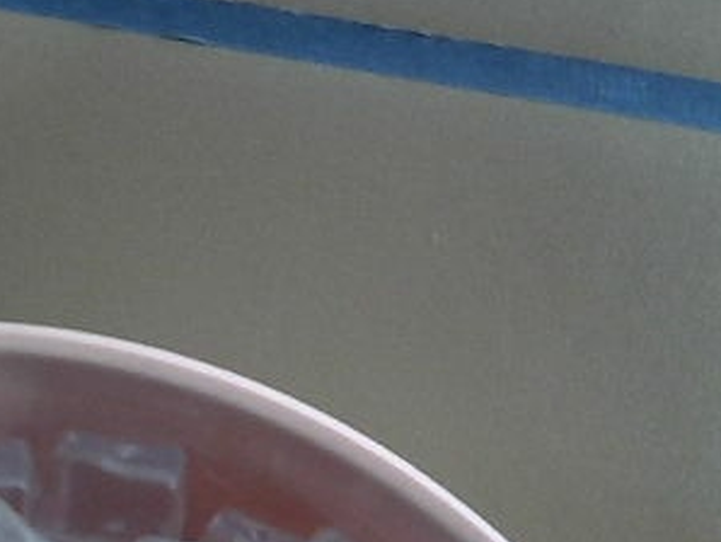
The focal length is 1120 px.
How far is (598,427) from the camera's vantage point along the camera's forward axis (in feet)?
0.78

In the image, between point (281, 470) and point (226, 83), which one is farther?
point (226, 83)

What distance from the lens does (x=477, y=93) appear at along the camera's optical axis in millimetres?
241

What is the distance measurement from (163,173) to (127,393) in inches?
3.43

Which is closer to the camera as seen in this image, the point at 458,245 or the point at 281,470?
the point at 281,470

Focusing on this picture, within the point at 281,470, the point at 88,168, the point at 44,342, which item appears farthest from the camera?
the point at 88,168

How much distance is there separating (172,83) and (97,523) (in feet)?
0.32

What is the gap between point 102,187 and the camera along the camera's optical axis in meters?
0.23

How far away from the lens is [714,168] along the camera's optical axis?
24.6cm

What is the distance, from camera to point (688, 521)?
0.24 m

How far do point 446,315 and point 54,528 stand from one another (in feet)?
0.31

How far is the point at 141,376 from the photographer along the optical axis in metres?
0.13

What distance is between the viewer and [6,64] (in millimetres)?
229

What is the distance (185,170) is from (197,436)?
0.247 ft

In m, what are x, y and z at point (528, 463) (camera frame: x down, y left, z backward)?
(0.040, -0.035, -0.237)

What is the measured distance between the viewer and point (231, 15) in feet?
0.77

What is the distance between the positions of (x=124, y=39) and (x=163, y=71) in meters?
0.01

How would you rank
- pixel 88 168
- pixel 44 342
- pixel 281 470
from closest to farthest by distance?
1. pixel 44 342
2. pixel 281 470
3. pixel 88 168

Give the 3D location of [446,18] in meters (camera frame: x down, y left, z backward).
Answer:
(-0.053, -0.017, -0.241)

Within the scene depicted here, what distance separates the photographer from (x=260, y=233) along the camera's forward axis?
0.23 m

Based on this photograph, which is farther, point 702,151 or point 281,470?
point 702,151

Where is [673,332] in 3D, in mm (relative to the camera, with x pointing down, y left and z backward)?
(13, -65, -242)

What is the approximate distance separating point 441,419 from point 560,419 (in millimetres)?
25
